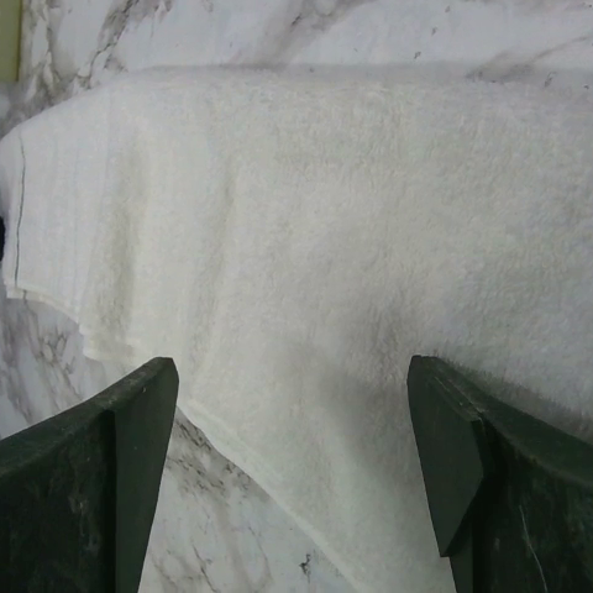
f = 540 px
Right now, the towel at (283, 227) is 57 mm from the gripper tips.
